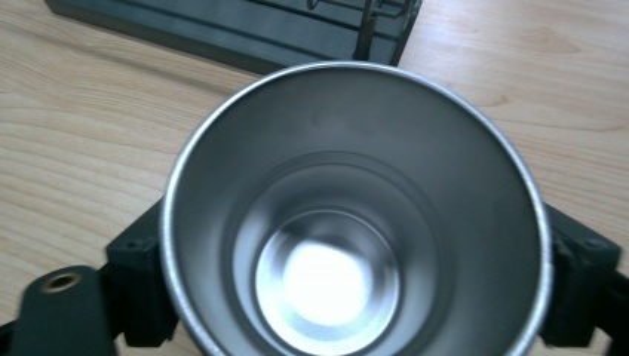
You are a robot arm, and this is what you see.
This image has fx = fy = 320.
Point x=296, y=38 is 2 centimeters above the table.
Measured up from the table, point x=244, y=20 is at 2 centimeters.
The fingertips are 4 centimeters off the table.
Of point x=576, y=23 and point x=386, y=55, point x=576, y=23 is lower.
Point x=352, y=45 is 2 centimeters above the table.
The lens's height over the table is 15 centimeters.
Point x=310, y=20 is 2 centimeters above the table.
